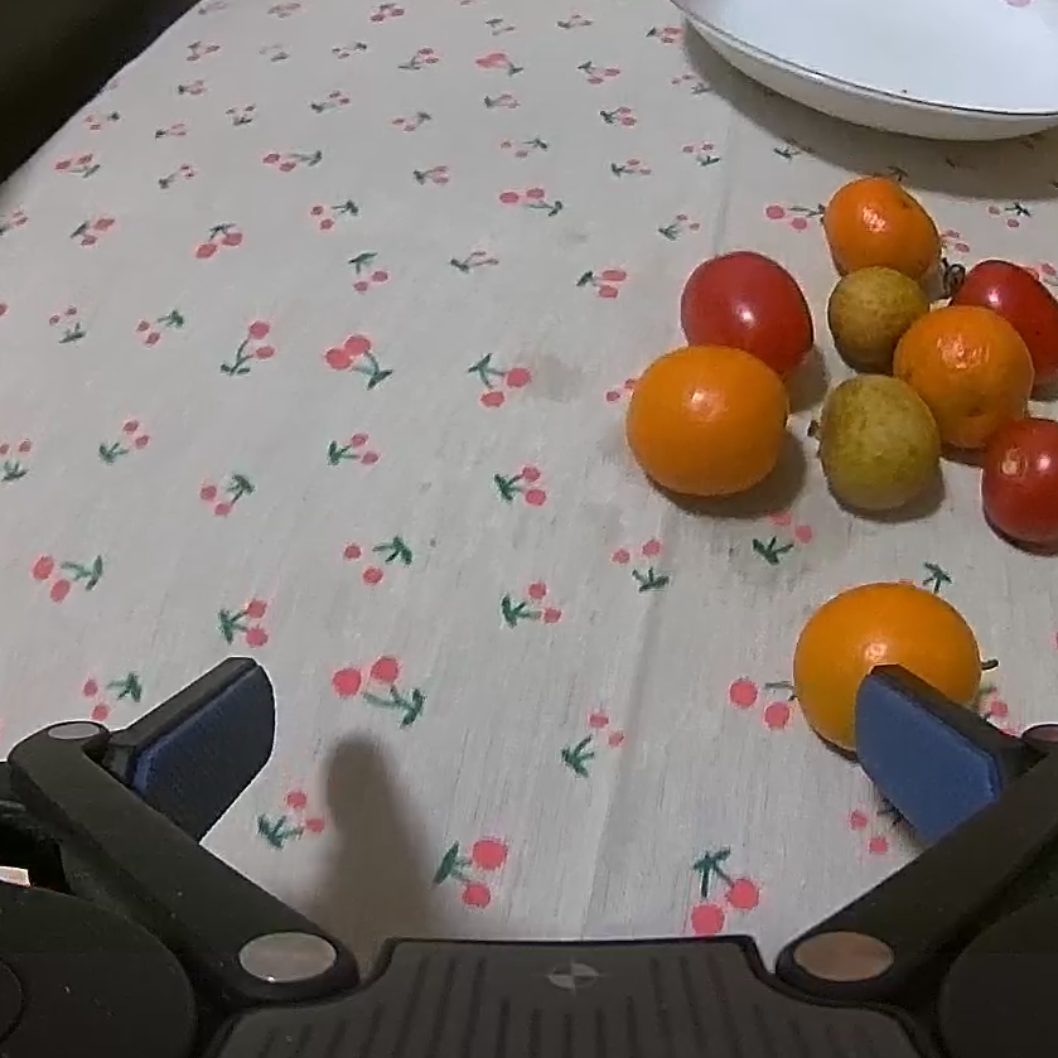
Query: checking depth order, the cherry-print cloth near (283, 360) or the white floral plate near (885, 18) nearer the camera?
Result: The cherry-print cloth.
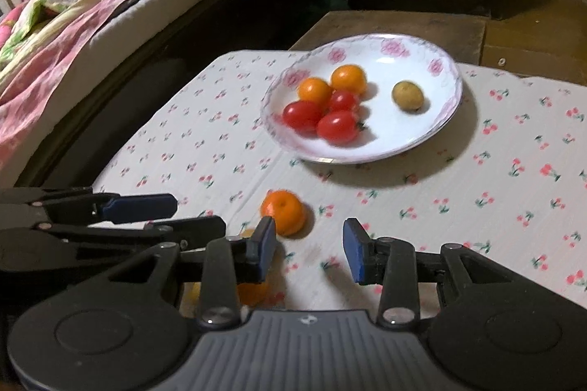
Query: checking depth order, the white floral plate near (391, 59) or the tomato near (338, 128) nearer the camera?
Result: The tomato.
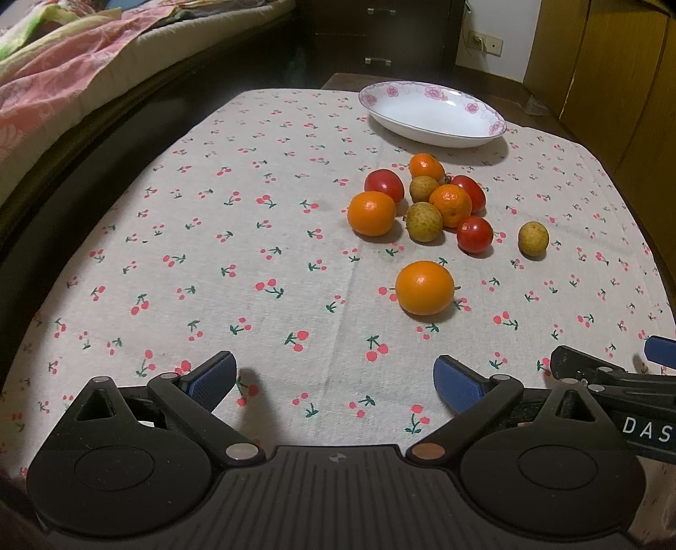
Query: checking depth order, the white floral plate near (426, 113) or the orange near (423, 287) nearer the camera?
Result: The orange.
